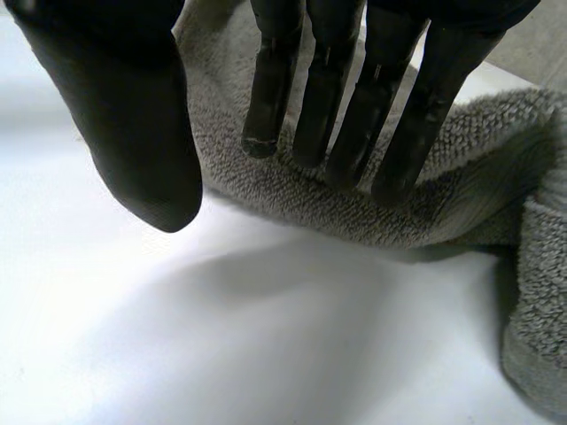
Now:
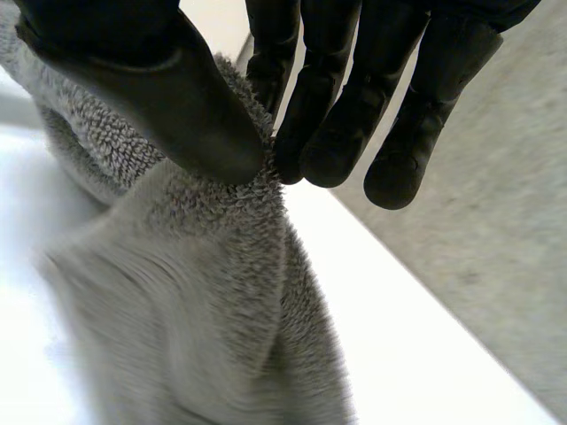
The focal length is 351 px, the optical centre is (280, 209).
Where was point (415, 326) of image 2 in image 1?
out of view
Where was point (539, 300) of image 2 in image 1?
out of view
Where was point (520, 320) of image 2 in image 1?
out of view
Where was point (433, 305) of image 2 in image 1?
out of view
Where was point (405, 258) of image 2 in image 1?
out of view
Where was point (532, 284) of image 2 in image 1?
out of view
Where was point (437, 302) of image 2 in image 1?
out of view
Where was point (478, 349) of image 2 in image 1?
out of view
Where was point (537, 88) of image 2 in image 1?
out of view
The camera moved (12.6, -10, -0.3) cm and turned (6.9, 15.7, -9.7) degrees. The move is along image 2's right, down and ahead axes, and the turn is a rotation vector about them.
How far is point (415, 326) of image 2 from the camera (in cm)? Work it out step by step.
Match in image 1: out of view, so can't triangulate
Depth by eye ≈ 53.3 cm
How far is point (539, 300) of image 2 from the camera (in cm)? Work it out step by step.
Match in image 1: out of view, so can't triangulate
Depth by eye ≈ 53.7 cm
